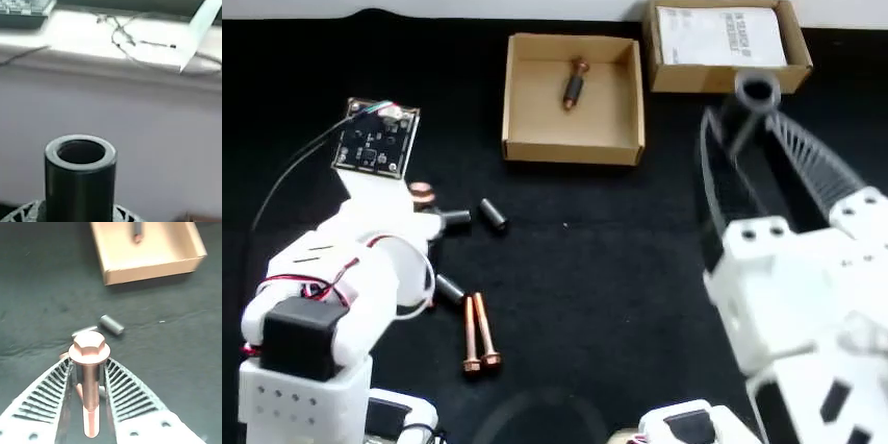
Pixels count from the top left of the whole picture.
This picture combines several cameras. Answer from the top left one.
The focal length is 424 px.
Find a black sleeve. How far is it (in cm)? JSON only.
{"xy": [80, 199], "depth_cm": 11.7}
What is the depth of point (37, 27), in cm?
61.1
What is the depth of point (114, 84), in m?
0.56
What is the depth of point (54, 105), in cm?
60.0
